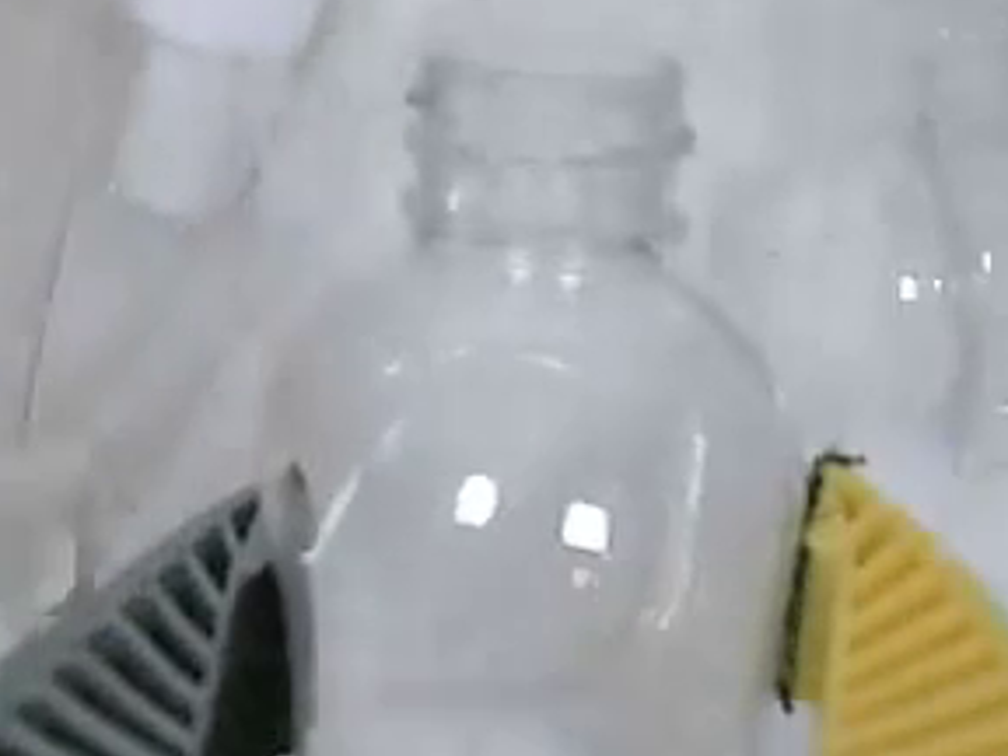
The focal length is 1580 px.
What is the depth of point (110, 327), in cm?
20.7
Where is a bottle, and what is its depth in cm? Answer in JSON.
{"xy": [537, 439], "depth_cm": 11.5}
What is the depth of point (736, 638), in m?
0.118
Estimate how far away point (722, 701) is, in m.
0.118
